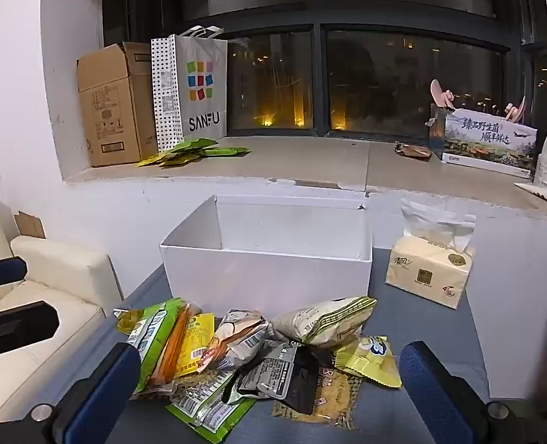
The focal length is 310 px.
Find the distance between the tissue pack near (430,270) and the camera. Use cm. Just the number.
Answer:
42.2
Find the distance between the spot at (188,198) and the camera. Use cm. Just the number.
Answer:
69.8
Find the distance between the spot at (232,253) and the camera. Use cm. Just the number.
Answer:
37.9
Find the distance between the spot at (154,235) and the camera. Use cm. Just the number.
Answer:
78.1
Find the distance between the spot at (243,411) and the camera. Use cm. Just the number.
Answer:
28.4
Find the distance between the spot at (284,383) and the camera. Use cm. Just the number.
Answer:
26.3
